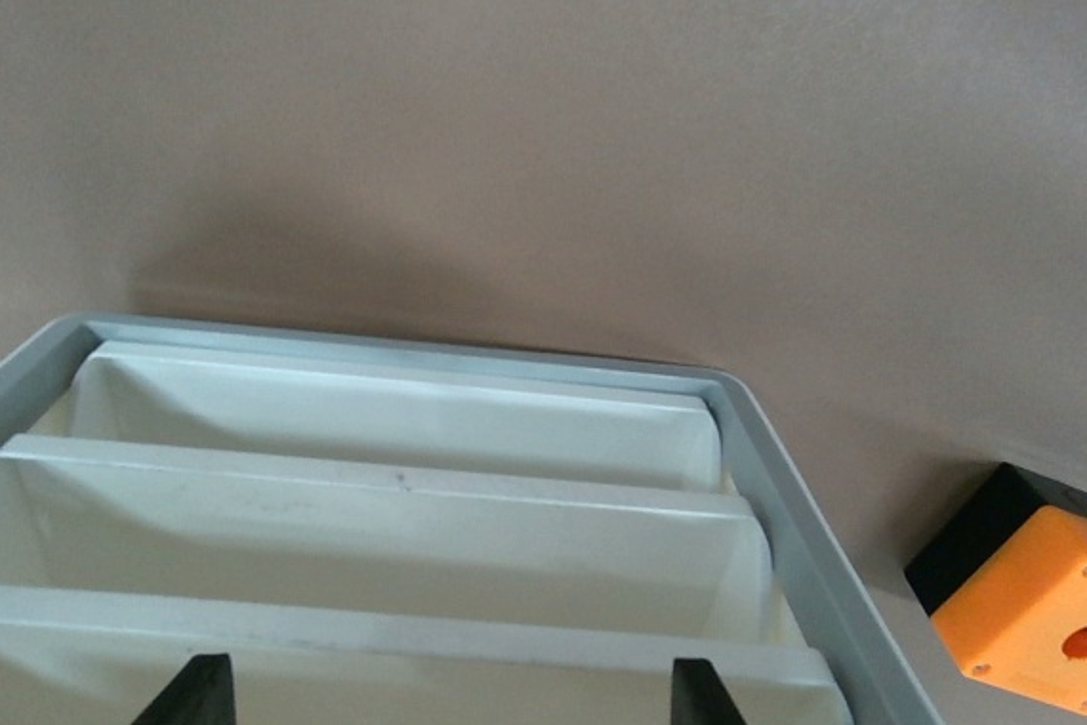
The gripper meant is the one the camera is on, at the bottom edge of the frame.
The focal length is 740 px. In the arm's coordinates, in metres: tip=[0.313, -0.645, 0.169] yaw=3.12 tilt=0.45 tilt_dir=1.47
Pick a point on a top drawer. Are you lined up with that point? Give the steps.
Top drawer: at (365, 689)
Spot straight below the gripper: (488, 367)
Error right in the picture ≈ -0.027 m
Error up in the picture ≈ -0.021 m
Picture right, in the arm's axes = (cos(yaw), sin(yaw)) = (cos(3.12), sin(3.12)) = (-1.000, 0.022)
Picture up, in the arm's axes = (-sin(yaw), cos(yaw)) = (-0.022, -1.000)
Move = error right × picture right + error up × picture up = -0.027 × (-1.000, 0.022) + (-0.021) × (-0.022, -1.000) = (0.027, 0.020) m
New position = tip + move = (0.313, -0.645) + (0.027, 0.020) = (0.340, -0.625) m
Length of the move = √(0.027² + 0.020²) = 0.034 m
Lined up (within 0.02 m)? 0.034 ≥ 0.02, so no
